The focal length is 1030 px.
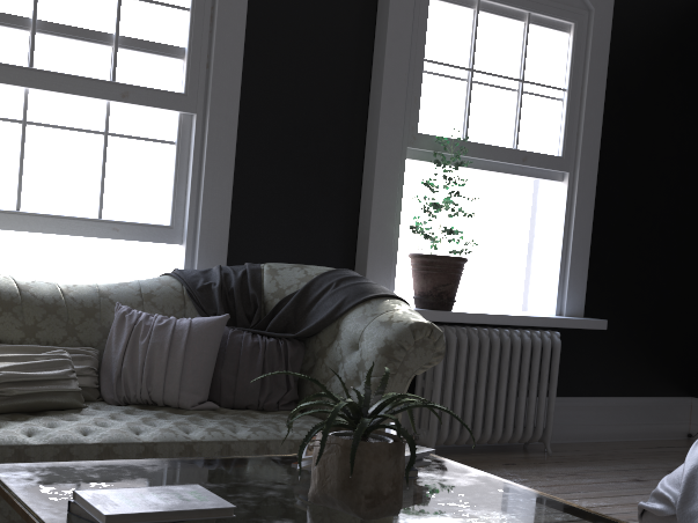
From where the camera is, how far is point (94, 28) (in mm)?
5328

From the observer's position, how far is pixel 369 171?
20.6 ft

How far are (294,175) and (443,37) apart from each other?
1.35 metres

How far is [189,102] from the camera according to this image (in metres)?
5.60

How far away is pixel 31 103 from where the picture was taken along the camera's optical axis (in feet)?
17.2

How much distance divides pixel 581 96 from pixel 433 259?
1.77m

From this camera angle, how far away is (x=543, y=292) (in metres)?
7.34

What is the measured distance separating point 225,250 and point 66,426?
1.95 m

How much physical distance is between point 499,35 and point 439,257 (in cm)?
157

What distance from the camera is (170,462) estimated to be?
293 centimetres

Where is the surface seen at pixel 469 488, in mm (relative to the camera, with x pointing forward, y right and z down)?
(2924, 345, 653)

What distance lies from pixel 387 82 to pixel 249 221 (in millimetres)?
1203

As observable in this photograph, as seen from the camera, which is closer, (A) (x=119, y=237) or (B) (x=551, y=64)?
(A) (x=119, y=237)

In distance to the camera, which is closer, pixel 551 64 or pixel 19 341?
pixel 19 341

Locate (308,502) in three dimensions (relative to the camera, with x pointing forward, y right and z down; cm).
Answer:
(260, -10, 62)

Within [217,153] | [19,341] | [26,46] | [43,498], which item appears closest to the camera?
[43,498]

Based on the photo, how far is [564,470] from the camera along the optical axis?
20.6 feet

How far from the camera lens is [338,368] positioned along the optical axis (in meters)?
4.78

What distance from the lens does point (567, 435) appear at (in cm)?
731

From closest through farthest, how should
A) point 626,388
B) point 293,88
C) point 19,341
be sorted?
point 19,341 → point 293,88 → point 626,388

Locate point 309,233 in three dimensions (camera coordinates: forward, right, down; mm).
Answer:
(6157, -236, -169)

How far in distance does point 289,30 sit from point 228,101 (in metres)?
0.65

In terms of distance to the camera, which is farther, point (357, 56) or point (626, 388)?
point (626, 388)
